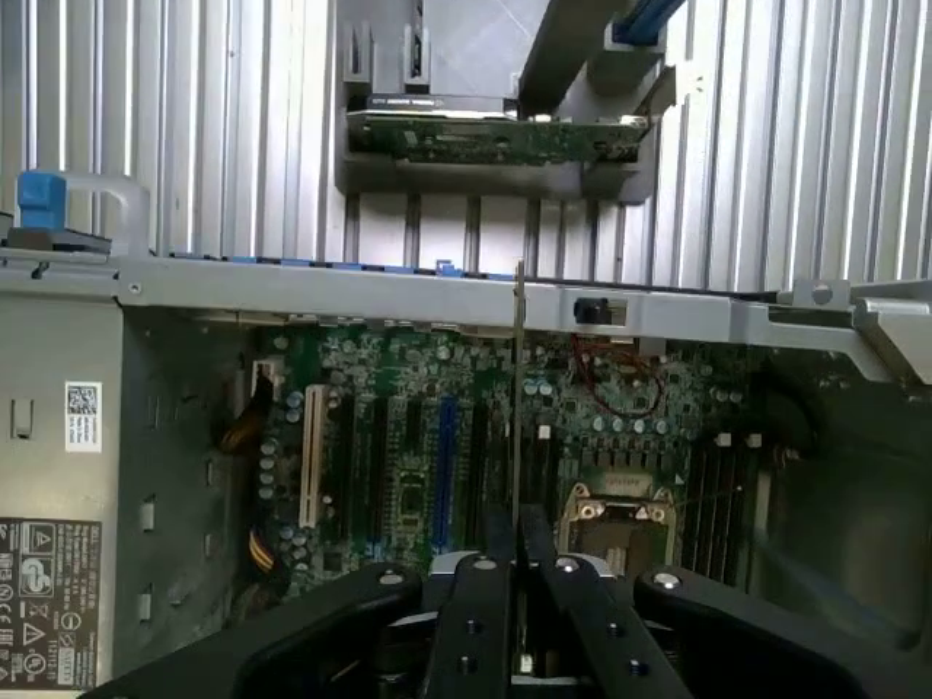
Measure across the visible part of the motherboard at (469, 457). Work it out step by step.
Physical span ≈ 27.5 cm
Edge pixels: (257, 460), (691, 455)
Span in the image = √((691 − 257)² + (460 − 455)²) = 434 px
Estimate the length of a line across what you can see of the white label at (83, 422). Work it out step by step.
Physical span ≈ 2.6 cm
Edge pixels: (83, 382), (83, 452)
Span in the image = 452 − 382 = 70 px
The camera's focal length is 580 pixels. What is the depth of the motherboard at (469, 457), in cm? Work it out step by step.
Distance = focal length × physical span / span in the image = 580 × 27.5 / 434 = 36.8 cm
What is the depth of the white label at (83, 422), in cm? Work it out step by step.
Distance = focal length × physical span / span in the image = 580 × 2.6 / 70 = 21.5 cm
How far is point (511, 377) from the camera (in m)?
0.363
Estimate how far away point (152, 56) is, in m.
0.356
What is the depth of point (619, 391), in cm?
36.7
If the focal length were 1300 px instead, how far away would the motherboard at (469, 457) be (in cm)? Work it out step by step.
Distance = focal length × physical span / span in the image = 1300 × 27.5 / 434 = 82.4 cm
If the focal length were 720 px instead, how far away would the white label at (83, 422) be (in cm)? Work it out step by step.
Distance = focal length × physical span / span in the image = 720 × 2.6 / 70 = 26.7 cm
